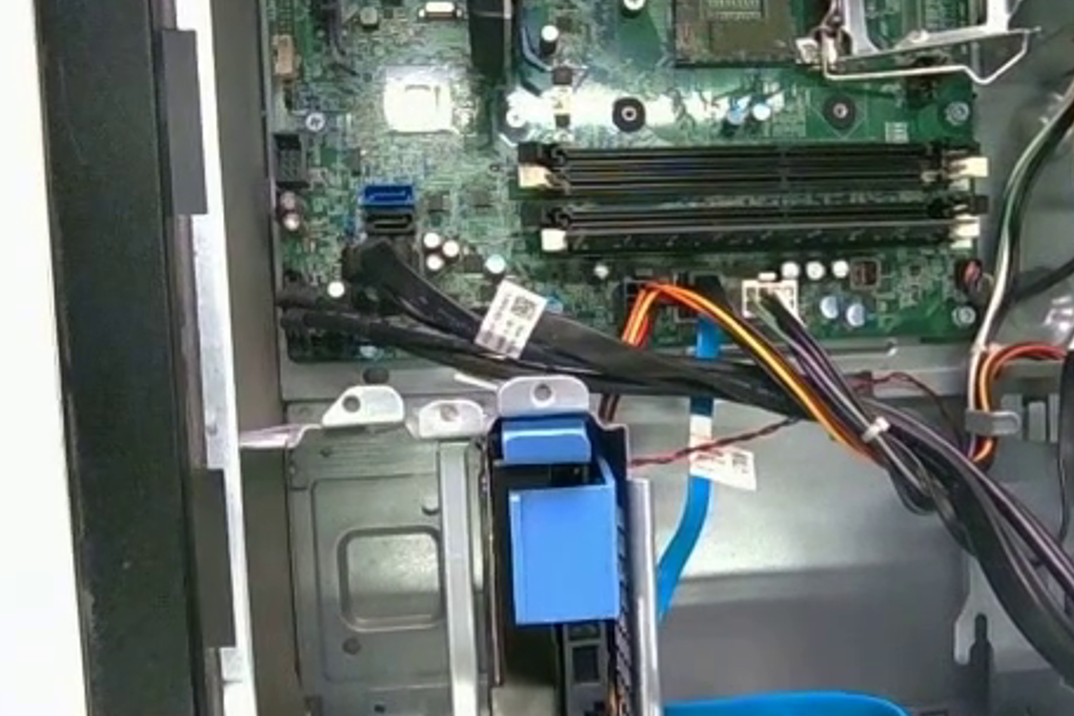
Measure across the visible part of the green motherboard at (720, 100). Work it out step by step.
Real span ≈ 24.3 cm
Edges: (274, 100), (971, 100)
Span in the image = 971 - 274 = 697 px
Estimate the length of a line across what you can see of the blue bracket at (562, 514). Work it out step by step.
Real span ≈ 4.1 cm
Edges: (553, 415), (573, 624)
Span in the image = sqrt((573 - 553)^2 + (624 - 415)^2) = 210 px
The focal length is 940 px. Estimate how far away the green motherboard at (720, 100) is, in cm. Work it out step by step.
Depth = focal length * real span / span in the image = 940 * 24.3 / 697 = 32.8 cm
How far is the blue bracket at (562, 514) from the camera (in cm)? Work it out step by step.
Depth = focal length * real span / span in the image = 940 * 4.1 / 210 = 18.4 cm
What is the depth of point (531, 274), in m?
0.32
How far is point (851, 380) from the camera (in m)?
0.34
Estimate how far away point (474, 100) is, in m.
0.32
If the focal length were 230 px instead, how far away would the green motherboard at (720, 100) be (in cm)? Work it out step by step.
Depth = focal length * real span / span in the image = 230 * 24.3 / 697 = 8.0 cm
